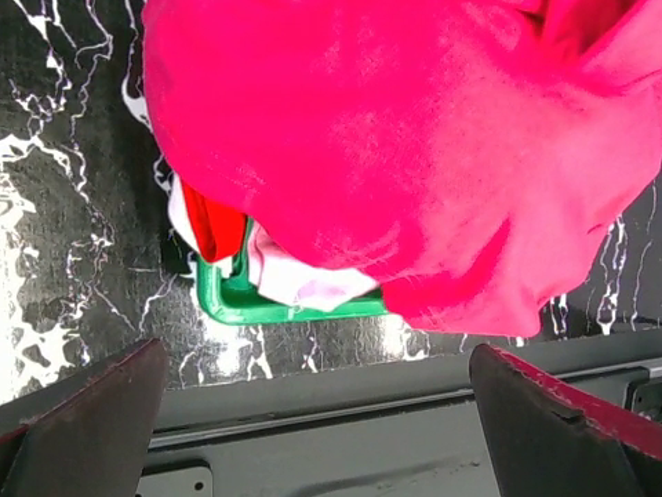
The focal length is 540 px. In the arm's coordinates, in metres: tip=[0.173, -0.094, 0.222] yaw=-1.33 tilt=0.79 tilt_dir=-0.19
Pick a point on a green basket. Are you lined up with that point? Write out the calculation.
Green basket: pixel (283, 309)
Going straight down, the gripper lands at: (206, 273)
Offset right in the picture ≈ 0.043 m
Offset up in the picture ≈ -0.022 m
Picture right, in the arm's axes = (cos(yaw), sin(yaw)) = (cos(-1.33), sin(-1.33)) = (0.238, -0.971)
Picture up, in the arm's axes = (-sin(yaw), cos(yaw)) = (0.971, 0.238)
Move = offset right × picture right + offset up × picture up = 0.043 × (0.238, -0.971) + (-0.022) × (0.971, 0.238) = (-0.011, -0.047) m
Goal = tip + move = (0.173, -0.094) + (-0.011, -0.047) = (0.162, -0.141) m
Length of the move = √((-0.011)² + (-0.047)²) = 0.048 m
Lined up (within 0.02 m)? 0.048 ≥ 0.02, so no
